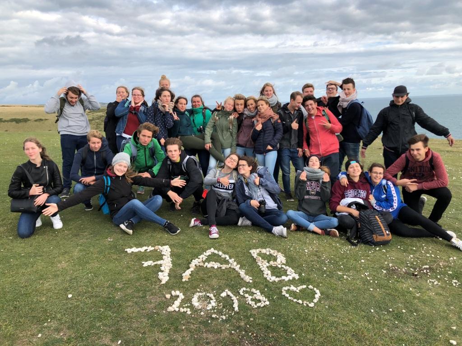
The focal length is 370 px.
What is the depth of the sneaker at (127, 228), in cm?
427.0
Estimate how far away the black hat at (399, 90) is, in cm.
487.0
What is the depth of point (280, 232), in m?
4.20
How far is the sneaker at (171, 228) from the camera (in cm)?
412.0
